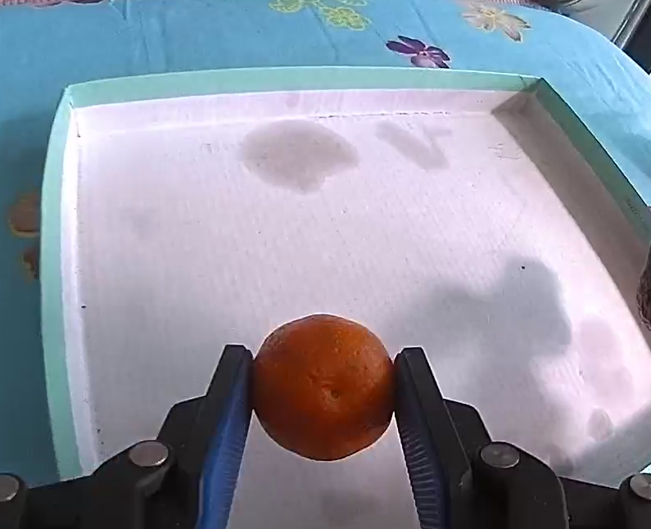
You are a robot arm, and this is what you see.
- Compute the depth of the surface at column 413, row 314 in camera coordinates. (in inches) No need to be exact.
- 8 inches.
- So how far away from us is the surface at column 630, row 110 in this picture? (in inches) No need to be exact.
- 15 inches.
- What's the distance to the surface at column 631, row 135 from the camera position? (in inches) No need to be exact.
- 14 inches.
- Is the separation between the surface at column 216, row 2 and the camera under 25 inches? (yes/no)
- Yes.
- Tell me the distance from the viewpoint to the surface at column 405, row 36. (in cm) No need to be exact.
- 35 centimetres.
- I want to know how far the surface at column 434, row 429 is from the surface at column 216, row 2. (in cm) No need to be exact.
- 34 centimetres.
